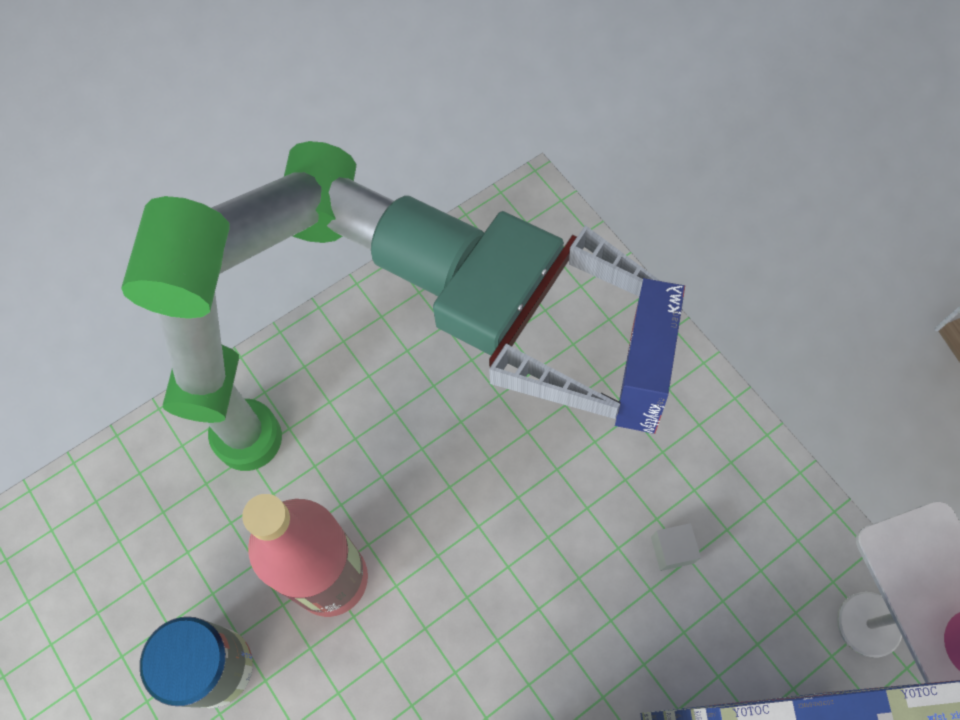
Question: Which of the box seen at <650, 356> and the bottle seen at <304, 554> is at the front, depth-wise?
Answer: The box.

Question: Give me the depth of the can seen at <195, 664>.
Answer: 0.79 m.

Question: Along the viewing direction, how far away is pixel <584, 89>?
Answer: 2.15 m.

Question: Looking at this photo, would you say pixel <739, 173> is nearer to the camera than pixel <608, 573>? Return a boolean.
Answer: False

